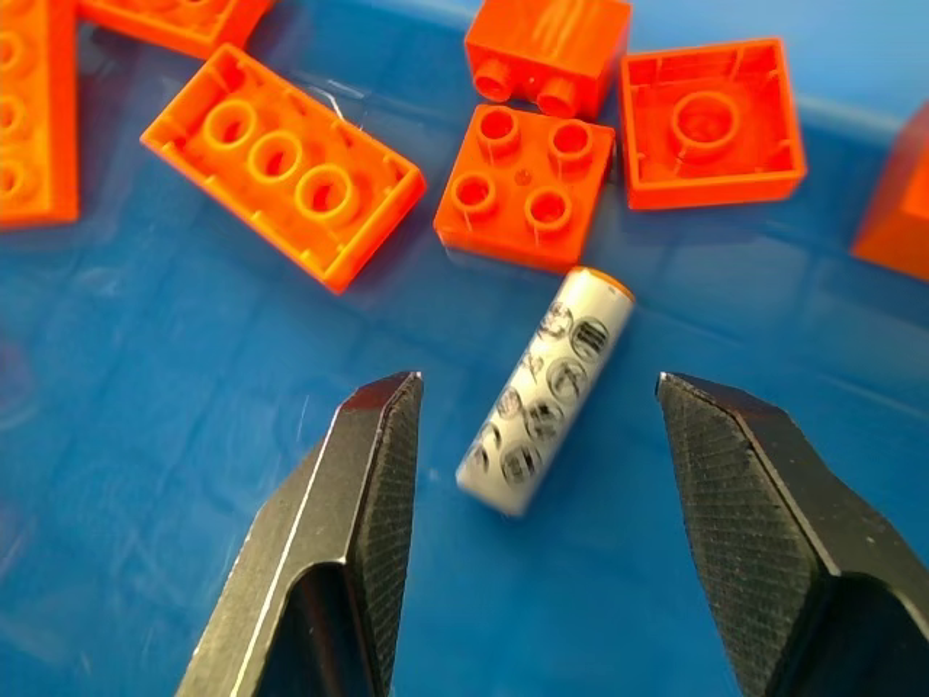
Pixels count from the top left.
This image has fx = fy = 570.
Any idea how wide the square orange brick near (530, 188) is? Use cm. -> 3.3 centimeters.
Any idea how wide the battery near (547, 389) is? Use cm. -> 1.6 centimeters.
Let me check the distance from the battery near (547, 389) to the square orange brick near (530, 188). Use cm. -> 4.6 centimeters.
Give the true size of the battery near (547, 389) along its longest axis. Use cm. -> 5.3 centimeters.
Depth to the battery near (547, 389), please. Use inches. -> 4.6 inches.
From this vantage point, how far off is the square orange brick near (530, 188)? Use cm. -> 12.9 centimeters.
